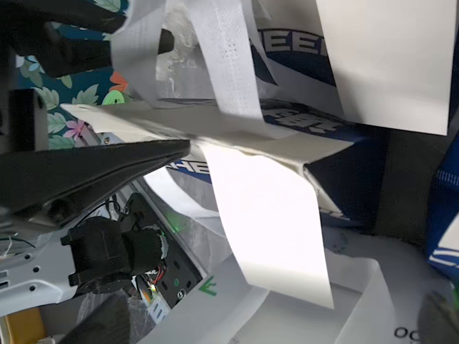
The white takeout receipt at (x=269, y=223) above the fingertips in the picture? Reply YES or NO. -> YES.
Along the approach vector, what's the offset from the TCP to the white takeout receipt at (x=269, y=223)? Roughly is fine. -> About 3 in.
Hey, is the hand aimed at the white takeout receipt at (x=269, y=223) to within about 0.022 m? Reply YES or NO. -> NO.
